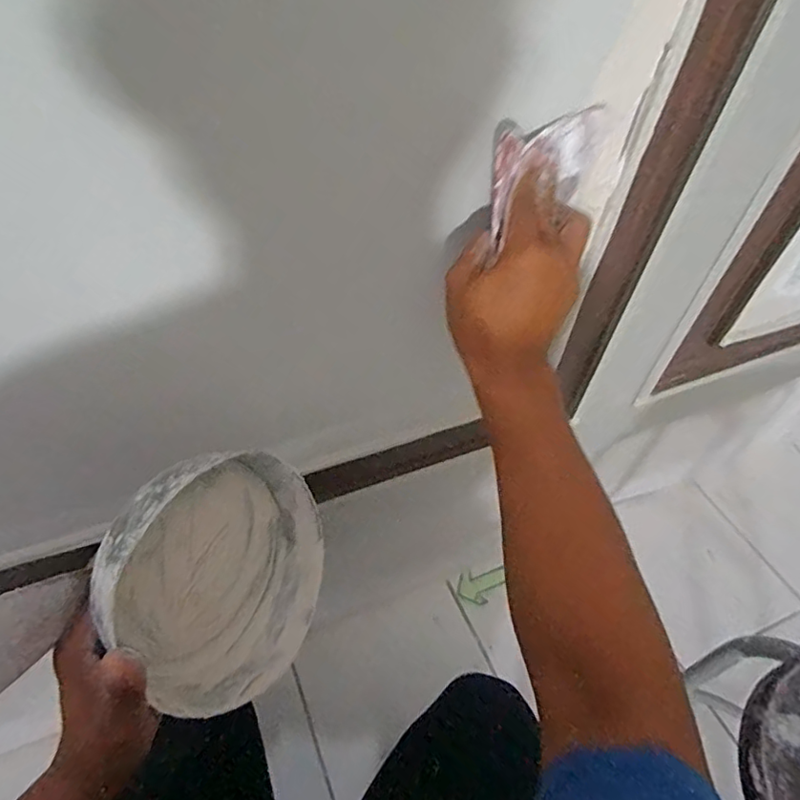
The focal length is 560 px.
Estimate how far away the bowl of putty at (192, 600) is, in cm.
40.9
